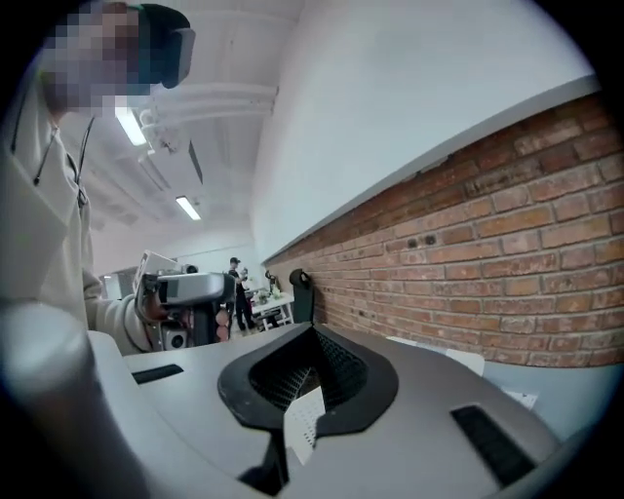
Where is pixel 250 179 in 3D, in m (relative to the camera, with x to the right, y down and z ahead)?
(-1.292, -1.471, 2.778)

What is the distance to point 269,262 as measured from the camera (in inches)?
129.01

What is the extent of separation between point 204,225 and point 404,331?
5039 millimetres

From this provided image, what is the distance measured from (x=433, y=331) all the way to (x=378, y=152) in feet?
2.271

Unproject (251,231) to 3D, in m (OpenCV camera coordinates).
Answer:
(-1.903, -0.582, 4.391)

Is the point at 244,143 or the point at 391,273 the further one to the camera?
the point at 244,143

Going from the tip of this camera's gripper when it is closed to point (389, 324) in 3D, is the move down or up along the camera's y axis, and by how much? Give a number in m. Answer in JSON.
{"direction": "down", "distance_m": 0.321}

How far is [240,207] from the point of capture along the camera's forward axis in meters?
3.857

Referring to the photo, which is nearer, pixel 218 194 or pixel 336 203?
pixel 336 203

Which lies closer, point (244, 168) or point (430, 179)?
point (430, 179)

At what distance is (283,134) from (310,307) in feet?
4.821

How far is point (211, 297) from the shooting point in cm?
13.0

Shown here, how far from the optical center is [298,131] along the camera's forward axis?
802 mm

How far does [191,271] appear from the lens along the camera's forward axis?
19.5cm

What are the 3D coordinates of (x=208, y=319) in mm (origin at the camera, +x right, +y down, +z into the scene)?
(-135, 90, 158)

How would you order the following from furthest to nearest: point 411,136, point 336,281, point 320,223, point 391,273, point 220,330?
point 336,281 > point 320,223 > point 391,273 > point 411,136 > point 220,330

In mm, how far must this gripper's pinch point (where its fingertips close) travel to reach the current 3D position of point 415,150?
465

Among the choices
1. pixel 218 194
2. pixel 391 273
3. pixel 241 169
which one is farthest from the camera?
pixel 218 194

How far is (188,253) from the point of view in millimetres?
3574

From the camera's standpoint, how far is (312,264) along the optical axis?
1.342 m

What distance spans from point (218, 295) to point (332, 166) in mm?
667

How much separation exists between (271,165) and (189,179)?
161.9 centimetres

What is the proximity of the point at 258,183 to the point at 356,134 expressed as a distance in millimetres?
2211

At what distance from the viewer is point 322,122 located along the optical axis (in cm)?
59.1

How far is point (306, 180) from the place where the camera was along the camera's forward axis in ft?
2.764

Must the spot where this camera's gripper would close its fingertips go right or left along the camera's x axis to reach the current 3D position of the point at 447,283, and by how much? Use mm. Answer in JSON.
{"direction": "right", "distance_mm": 469}

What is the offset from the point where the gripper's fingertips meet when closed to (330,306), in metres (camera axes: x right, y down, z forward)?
(0.157, 0.417, 1.066)
